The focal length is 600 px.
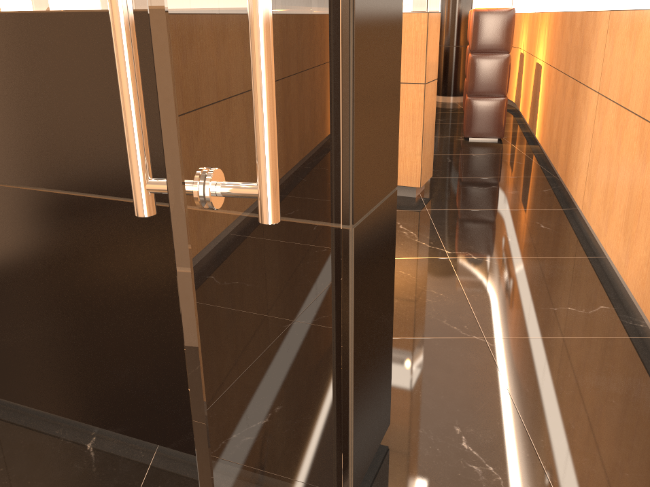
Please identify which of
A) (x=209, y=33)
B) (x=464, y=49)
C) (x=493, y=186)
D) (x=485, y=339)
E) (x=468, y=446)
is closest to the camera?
(x=209, y=33)

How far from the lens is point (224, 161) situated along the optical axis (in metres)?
0.71

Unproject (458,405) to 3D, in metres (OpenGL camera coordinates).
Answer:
(0.52, -0.63, -2.35)

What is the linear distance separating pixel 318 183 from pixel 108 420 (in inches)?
55.2

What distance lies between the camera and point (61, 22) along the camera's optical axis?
1.65 meters

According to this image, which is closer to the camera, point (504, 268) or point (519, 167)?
point (504, 268)

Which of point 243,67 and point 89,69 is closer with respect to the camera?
point 243,67

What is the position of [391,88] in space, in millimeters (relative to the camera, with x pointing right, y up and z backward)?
(184, 430, -1667)

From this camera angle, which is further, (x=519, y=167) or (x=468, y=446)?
(x=519, y=167)

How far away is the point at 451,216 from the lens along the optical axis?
455cm

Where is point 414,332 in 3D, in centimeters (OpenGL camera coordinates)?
(43, -43, -290)

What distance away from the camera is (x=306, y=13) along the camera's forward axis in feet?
3.42

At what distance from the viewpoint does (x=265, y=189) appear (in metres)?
0.65

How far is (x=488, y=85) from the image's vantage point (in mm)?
6993

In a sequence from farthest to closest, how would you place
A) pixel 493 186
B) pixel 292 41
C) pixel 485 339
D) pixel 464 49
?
1. pixel 464 49
2. pixel 493 186
3. pixel 485 339
4. pixel 292 41

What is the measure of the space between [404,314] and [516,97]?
24.1 ft

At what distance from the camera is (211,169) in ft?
2.19

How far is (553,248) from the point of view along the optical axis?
12.8ft

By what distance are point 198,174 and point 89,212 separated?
4.38 feet

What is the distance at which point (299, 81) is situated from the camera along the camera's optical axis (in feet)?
3.35

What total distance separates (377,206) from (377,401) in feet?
2.19

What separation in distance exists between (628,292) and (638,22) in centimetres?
145

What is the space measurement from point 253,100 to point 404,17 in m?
4.26
